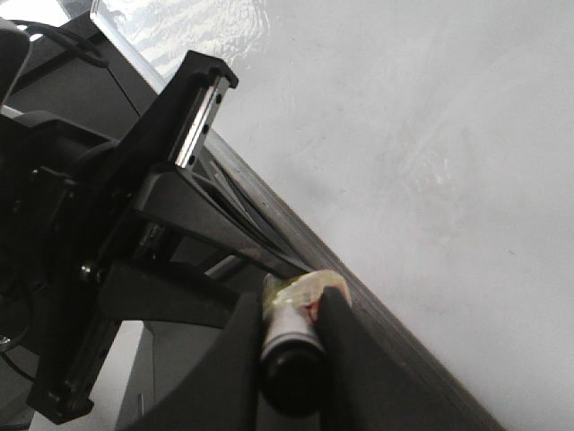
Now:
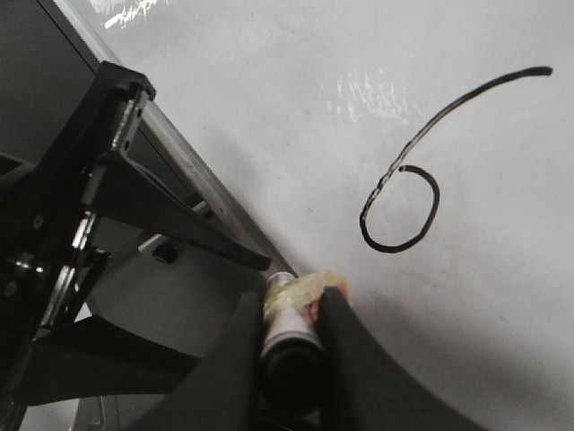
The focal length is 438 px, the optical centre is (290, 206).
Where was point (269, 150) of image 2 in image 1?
[307, 145]
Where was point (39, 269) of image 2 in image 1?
moved
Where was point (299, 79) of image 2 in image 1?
[333, 83]
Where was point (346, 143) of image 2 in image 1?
[372, 128]
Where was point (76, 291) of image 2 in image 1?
moved
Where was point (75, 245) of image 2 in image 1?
moved
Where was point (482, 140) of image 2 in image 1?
[483, 107]
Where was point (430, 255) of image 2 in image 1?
[444, 208]
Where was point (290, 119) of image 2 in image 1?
[325, 117]
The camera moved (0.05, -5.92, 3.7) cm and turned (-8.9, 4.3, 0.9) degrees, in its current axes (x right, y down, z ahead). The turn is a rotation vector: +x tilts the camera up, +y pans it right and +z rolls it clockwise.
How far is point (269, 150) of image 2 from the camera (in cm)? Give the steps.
Same point in image 1: (307, 145)
Lens distortion: small
Without the rotation = (307, 145) rotated by (8.9, -4.3, -0.9) degrees = (273, 73)
Parallax in y = 73 - 150 = -77 px
Pixels from centre = 73 - 206 = -133 px
Depth = (focal length * move down - pixels from centre * move ahead) / parallax = (438 * (-5.92) - (-133) * 3.7) / (-77) = (-2592.96 - (-492.1)) / (-77) = -2100.86 / (-77) = 27.3 cm
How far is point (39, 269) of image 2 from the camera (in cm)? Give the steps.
Same point in image 1: it moved, so can't triangulate
Depth ~ 16.2 cm
